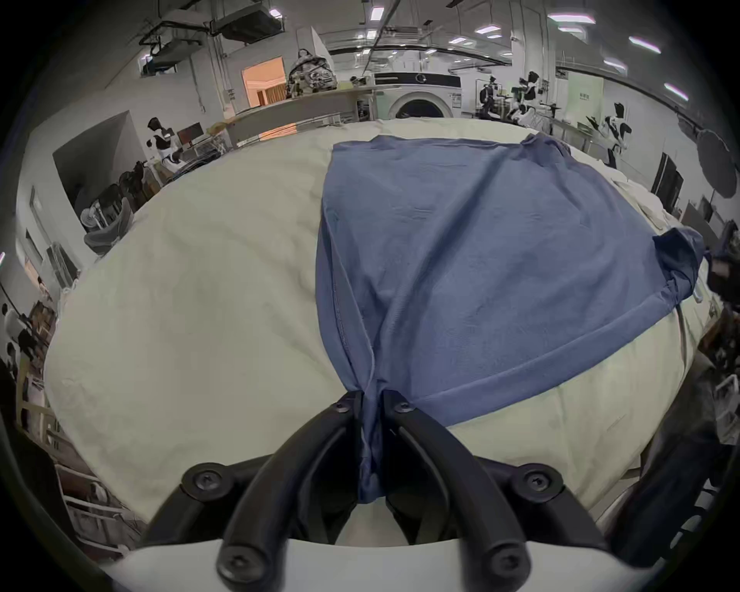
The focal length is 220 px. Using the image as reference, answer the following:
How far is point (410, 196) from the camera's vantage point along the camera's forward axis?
25.2 cm

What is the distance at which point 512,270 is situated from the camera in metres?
0.17

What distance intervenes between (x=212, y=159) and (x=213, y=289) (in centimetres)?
91.5

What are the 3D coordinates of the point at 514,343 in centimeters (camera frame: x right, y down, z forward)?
(10.8, 3.5, 14.0)

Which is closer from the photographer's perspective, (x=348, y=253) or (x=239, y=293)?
(x=239, y=293)

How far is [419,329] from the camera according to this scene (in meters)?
0.15

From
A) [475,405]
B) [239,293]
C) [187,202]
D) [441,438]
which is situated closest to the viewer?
[441,438]

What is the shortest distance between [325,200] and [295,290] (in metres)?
0.13

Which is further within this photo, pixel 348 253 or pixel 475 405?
pixel 348 253

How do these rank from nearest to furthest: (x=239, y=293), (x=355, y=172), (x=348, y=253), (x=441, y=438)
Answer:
(x=441, y=438), (x=239, y=293), (x=348, y=253), (x=355, y=172)

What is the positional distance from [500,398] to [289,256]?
7.57 inches

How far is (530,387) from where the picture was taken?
0.12m

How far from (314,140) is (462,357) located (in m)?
0.61

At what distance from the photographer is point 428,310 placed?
0.518ft

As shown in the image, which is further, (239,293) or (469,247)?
(469,247)

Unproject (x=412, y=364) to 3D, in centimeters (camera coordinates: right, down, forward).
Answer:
(2.8, 4.4, 13.8)

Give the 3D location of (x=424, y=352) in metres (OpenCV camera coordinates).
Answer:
(0.036, 0.037, 0.142)

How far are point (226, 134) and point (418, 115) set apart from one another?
1.18 m

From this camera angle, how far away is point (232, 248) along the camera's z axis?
18.7cm

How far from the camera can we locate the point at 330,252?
0.19m

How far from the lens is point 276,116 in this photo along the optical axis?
70.8cm

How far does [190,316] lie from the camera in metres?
0.14

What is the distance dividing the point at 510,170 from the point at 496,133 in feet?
1.31
